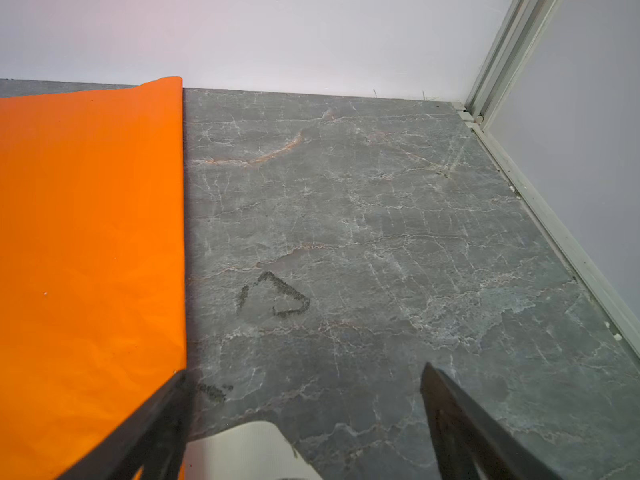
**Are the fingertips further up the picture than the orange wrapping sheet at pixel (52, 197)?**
No.

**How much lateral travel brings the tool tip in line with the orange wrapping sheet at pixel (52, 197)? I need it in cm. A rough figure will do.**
Just about 22 cm left.

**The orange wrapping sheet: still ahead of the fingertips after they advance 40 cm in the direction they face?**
no

